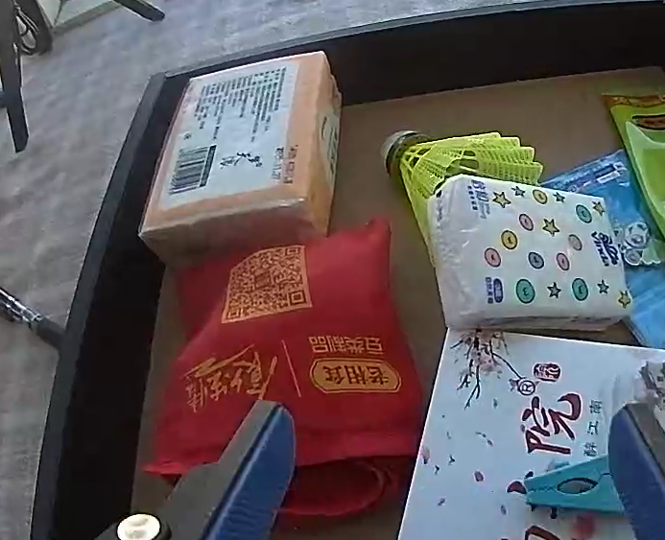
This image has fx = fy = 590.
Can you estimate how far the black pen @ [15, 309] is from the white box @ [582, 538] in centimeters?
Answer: Just about 32.7 centimetres.
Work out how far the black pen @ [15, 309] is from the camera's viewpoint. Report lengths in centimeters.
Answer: The depth is 32.8 centimetres.
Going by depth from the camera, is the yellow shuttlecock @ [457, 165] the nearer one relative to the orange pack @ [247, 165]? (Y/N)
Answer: Y
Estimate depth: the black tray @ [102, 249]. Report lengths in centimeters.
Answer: Maybe 26.8 centimetres.
